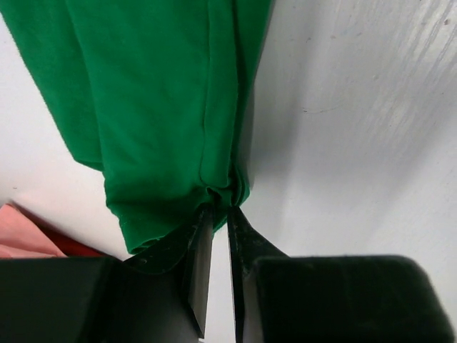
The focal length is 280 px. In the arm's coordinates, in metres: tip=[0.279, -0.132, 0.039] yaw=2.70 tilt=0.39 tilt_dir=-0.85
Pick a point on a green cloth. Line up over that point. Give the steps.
Green cloth: pixel (165, 108)
Spot straight below the gripper: (219, 205)
Gap right in the image ≈ -0.024 m
Gap up in the image ≈ 0.053 m
Image right, in the arm's axes = (cos(yaw), sin(yaw)) = (cos(2.70), sin(2.70)) = (-0.904, 0.427)
Image up, in the arm's axes = (-sin(yaw), cos(yaw)) = (-0.427, -0.904)
Move = gap right · image right + gap up · image up = -0.024 · (-0.904, 0.427) + 0.053 · (-0.427, -0.904) = (-0.001, -0.058) m
Target = tip + move = (0.279, -0.132) + (-0.001, -0.058) = (0.278, -0.190) m
Distance to move = √((-0.001)² + (-0.058)²) = 0.058 m
Lined up to begin with (within 0.02 m)? 0.058 ≥ 0.02, so no
